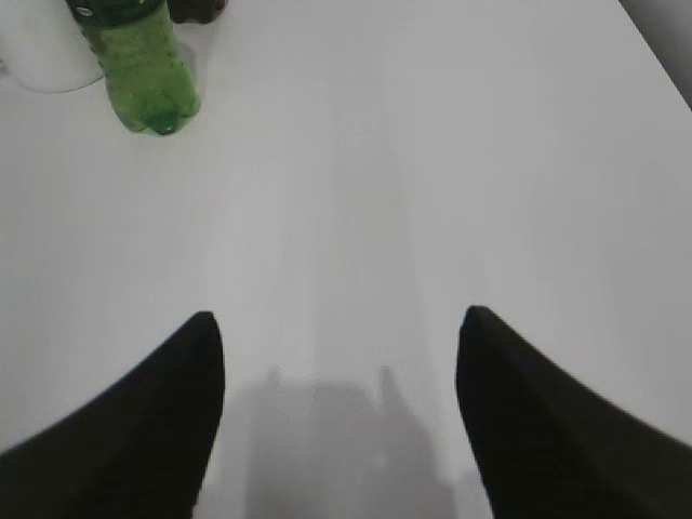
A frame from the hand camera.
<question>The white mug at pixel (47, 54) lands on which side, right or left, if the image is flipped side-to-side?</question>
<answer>right</answer>
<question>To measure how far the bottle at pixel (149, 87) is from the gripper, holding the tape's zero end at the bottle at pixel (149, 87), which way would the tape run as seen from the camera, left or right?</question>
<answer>right</answer>
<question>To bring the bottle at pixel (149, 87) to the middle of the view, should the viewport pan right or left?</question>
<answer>left</answer>
